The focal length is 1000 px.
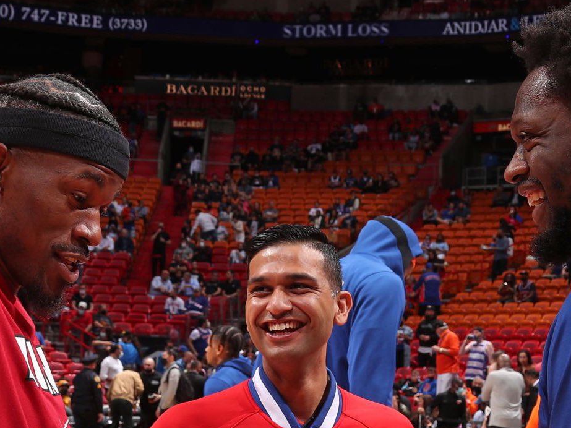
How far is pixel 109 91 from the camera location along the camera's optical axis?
101 ft

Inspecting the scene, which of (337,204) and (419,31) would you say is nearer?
(337,204)

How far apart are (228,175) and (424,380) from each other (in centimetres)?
1356

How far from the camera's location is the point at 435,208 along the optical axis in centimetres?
2532

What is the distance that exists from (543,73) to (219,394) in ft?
4.68

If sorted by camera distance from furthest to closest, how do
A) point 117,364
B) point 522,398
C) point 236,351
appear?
point 117,364 → point 522,398 → point 236,351

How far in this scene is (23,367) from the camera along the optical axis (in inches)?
70.4

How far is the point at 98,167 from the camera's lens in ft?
6.38

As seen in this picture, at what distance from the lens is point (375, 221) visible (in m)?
4.62

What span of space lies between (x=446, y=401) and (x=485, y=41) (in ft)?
63.4

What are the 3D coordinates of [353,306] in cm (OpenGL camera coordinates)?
(28, -38, -408)

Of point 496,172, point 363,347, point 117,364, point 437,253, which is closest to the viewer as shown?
point 363,347

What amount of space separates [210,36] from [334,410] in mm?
28526

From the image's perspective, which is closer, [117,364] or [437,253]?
[117,364]

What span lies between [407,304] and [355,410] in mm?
16107

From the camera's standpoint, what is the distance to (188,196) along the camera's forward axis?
2554cm

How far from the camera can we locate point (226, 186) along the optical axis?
83.3 ft

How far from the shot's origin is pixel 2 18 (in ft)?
94.6

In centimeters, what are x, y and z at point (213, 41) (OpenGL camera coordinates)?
(-226, 539, -3127)

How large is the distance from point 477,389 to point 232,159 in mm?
16140

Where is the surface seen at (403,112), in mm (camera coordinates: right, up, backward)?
(3544, 3048, -29950)

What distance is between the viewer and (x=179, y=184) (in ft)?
84.7
